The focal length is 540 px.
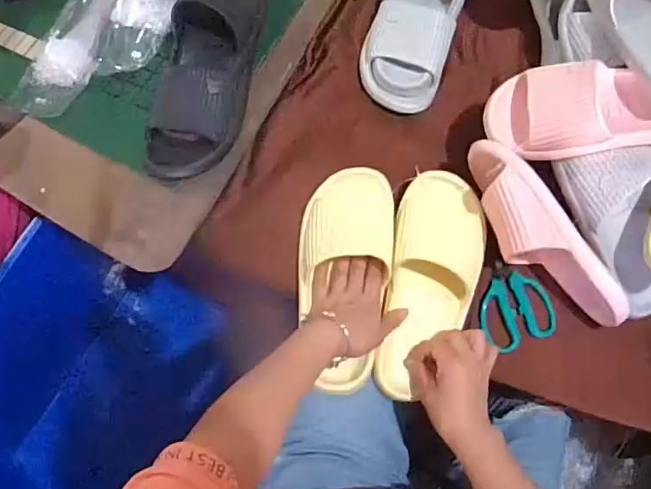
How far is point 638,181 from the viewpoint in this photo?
525mm

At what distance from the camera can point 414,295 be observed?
579mm

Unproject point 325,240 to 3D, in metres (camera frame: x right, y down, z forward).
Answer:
(0.000, -0.004, 0.591)

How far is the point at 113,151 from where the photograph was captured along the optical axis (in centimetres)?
64.2

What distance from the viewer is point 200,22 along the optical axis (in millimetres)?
612

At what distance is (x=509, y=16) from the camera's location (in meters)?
0.708

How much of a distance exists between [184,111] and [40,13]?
43.0cm

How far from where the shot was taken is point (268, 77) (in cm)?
68.3

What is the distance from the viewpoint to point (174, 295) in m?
1.043

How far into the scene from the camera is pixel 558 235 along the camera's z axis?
525 millimetres

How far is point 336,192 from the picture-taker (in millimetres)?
612

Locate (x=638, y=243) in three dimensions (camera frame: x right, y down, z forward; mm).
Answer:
(374, 16, 565)

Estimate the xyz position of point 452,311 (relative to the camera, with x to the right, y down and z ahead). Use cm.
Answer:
(14.2, 7.7, 58.6)
